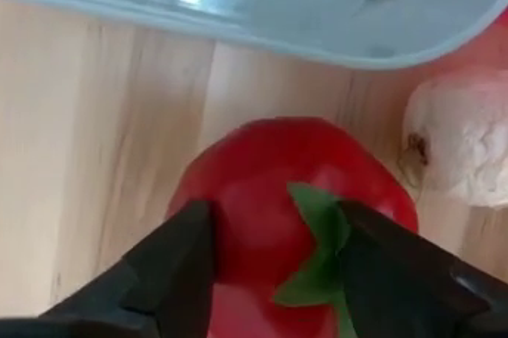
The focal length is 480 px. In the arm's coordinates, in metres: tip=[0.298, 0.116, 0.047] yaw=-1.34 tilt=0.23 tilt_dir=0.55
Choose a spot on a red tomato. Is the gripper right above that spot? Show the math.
Red tomato: at (281, 151)
Going straight down, the gripper lands at: (276, 224)
Gap right in the image: about 0.001 m
Gap up in the image: about 0.017 m
Image right, in the arm's axes = (cos(yaw), sin(yaw)) = (cos(-1.34), sin(-1.34)) = (0.229, -0.973)
Image up, in the arm's axes = (-sin(yaw), cos(yaw)) = (0.973, 0.229)
Move = gap right * image right + gap up * image up = 0.001 * (0.229, -0.973) + 0.017 * (0.973, 0.229) = (0.017, 0.003) m
Goal = tip + move = (0.298, 0.116) + (0.017, 0.003) = (0.315, 0.119) m
Distance to move = sqrt(0.017^2 + 0.003^2) = 0.017 m
Lined up (within 0.02 m)? 0.017 < 0.02, so yes
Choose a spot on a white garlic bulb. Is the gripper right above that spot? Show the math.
White garlic bulb: at (495, 130)
Going straight down, the gripper lands at: (276, 224)
Gap right in the image: about 0.055 m
Gap up in the image: about 0.020 m
Image right, in the arm's axes = (cos(yaw), sin(yaw)) = (cos(-1.34), sin(-1.34)) = (0.229, -0.973)
Image up, in the arm's axes = (-sin(yaw), cos(yaw)) = (0.973, 0.229)
Move = gap right * image right + gap up * image up = 0.055 * (0.229, -0.973) + 0.020 * (0.973, 0.229) = (0.032, -0.049) m
Goal = tip + move = (0.298, 0.116) + (0.032, -0.049) = (0.330, 0.067) m
Distance to move = sqrt(0.032^2 + (-0.049)^2) = 0.059 m
Lined up (within 0.02 m)? 0.059 >= 0.02, so no
